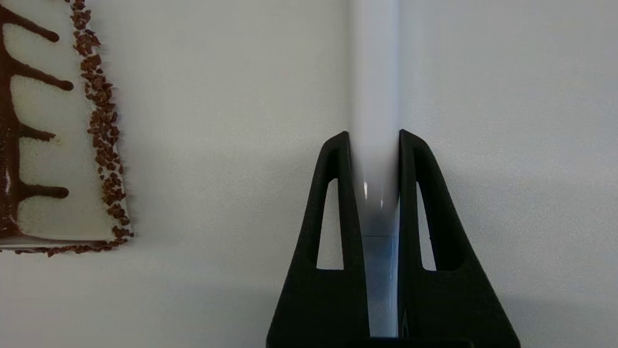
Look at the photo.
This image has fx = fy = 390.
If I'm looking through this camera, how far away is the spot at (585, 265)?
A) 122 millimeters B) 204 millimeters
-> A)
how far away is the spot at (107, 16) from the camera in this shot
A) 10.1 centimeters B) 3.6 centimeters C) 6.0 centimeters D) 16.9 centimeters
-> D)
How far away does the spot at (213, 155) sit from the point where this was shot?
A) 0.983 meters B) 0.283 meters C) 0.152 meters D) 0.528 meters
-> C)
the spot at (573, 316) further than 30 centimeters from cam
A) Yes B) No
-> B)
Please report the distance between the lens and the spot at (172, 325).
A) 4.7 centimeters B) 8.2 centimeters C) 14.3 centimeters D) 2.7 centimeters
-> C)
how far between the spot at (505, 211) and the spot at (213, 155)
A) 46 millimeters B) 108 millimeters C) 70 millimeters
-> B)
